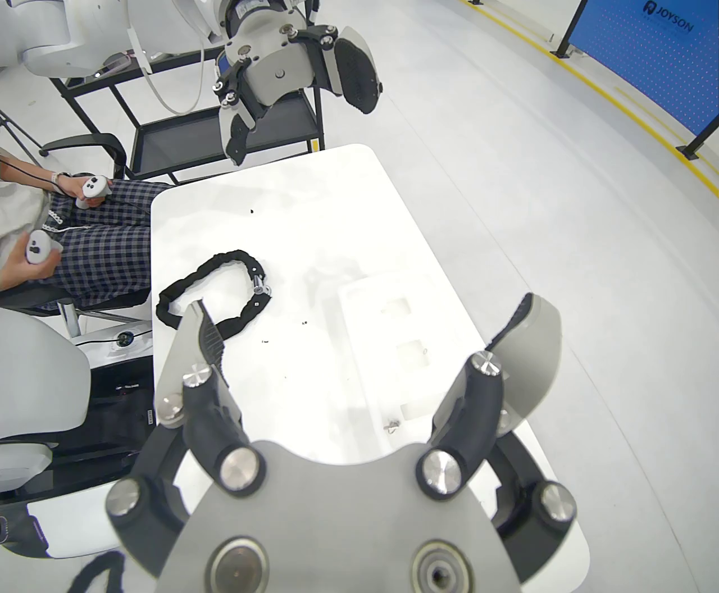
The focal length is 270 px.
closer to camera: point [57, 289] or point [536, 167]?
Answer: point [57, 289]
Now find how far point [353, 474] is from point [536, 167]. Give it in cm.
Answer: 211.2
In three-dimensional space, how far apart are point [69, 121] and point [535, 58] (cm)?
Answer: 413.1
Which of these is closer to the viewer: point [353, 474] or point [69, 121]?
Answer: point [353, 474]
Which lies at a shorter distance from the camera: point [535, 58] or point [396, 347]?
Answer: point [396, 347]
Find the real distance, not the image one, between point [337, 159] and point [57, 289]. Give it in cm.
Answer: 74.7
